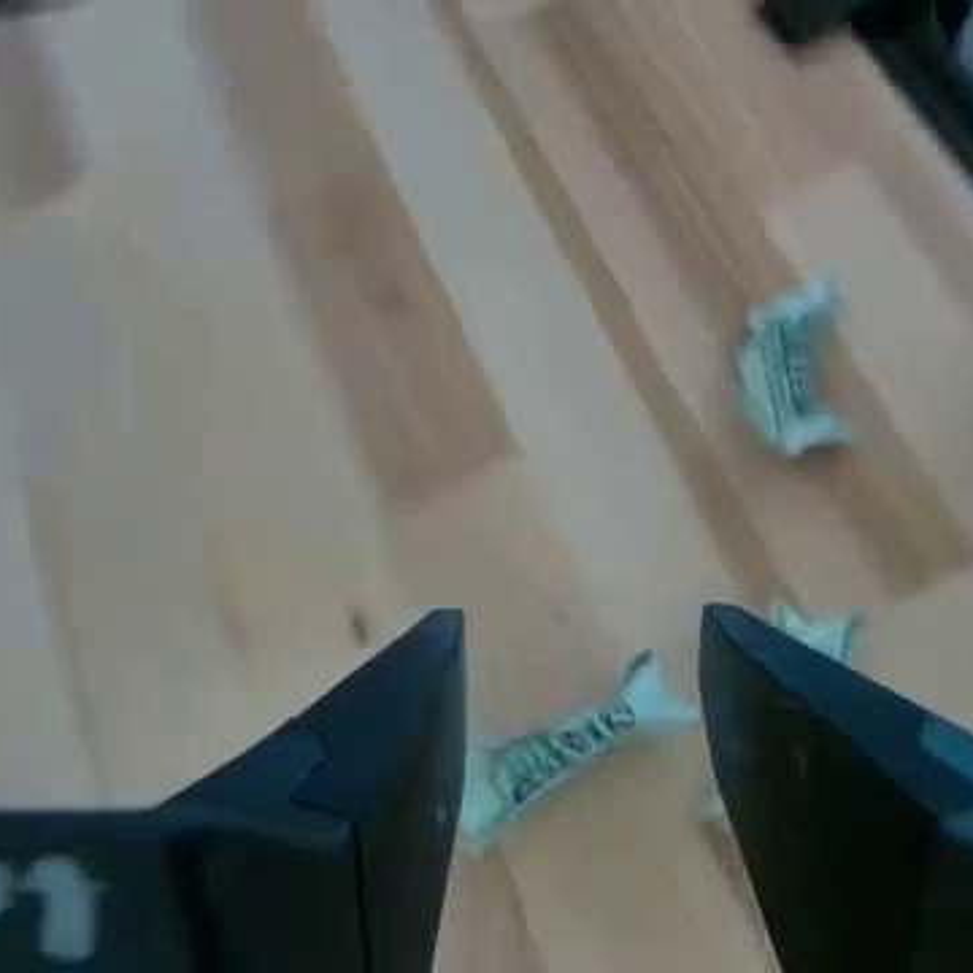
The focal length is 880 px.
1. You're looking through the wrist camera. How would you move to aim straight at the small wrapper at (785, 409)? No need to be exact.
right by 2 inches; up by 0 inches
